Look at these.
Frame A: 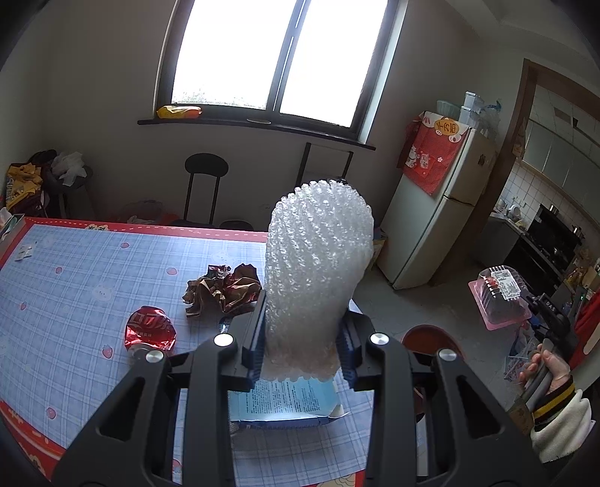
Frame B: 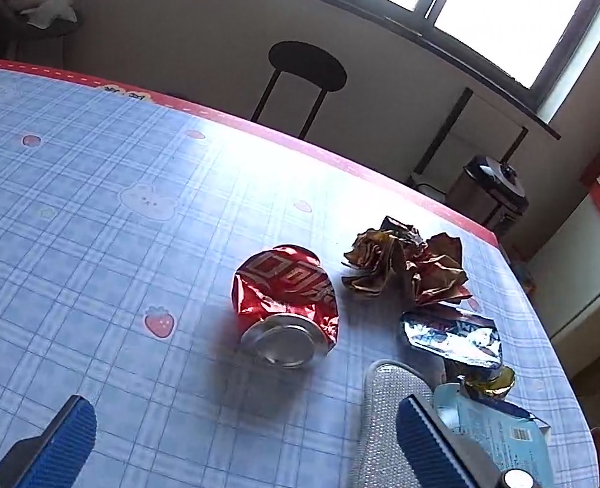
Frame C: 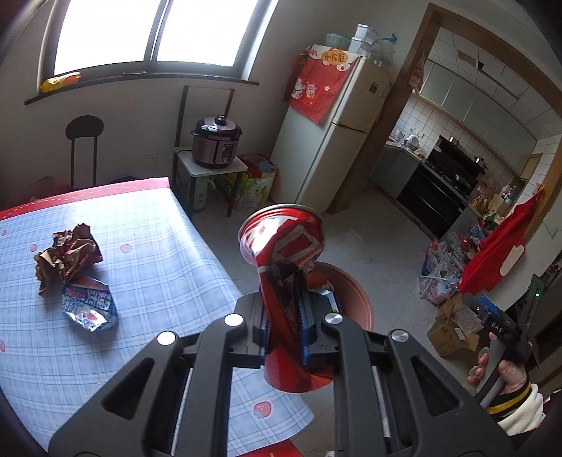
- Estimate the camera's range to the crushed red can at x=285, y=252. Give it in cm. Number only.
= 10
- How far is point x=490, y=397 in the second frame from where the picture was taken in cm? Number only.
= 35
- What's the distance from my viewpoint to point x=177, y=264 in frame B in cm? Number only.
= 35
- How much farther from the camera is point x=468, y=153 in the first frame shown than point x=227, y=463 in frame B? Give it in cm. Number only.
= 86
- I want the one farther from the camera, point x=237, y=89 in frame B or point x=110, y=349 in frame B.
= point x=237, y=89 in frame B
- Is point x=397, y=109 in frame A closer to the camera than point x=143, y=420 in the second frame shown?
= nope
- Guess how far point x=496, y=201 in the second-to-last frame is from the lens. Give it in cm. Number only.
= 125
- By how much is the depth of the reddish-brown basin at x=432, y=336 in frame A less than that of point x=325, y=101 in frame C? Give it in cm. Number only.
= 67
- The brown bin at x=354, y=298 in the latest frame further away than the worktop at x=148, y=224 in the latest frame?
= yep
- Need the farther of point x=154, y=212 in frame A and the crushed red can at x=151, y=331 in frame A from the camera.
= point x=154, y=212 in frame A
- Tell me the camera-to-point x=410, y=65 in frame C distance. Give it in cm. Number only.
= 113
